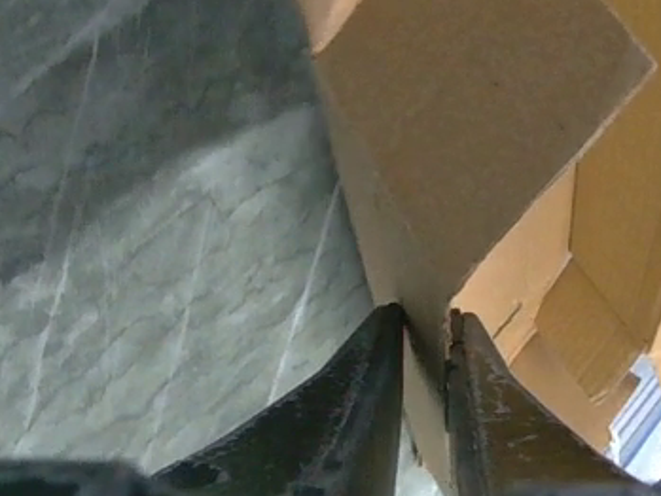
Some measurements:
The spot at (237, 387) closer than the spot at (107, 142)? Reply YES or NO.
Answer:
NO
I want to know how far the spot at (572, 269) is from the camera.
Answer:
10.7 inches
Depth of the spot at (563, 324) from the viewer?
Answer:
10.7 inches
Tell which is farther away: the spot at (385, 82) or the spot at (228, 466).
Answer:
The spot at (385, 82)
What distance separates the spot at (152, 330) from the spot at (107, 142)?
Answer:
1.8 inches
